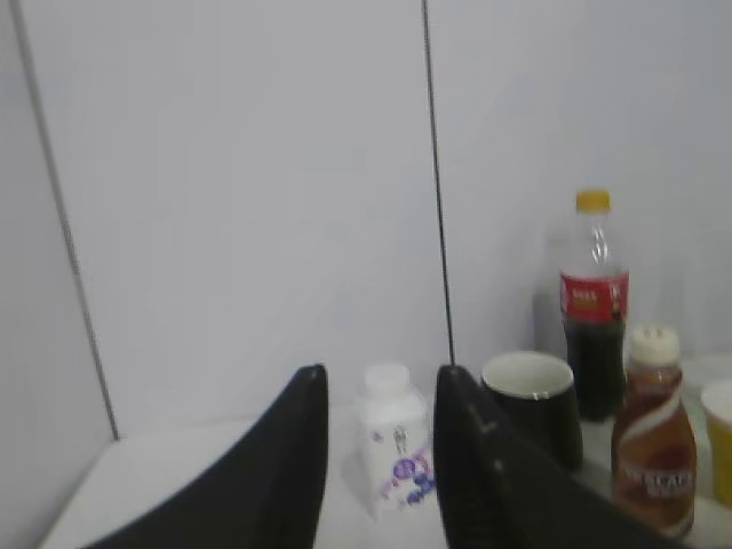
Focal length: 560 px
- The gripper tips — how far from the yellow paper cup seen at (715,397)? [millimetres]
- 441 millimeters.
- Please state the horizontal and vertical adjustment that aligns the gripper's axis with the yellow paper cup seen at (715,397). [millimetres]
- Right by 275 millimeters / down by 193 millimeters.
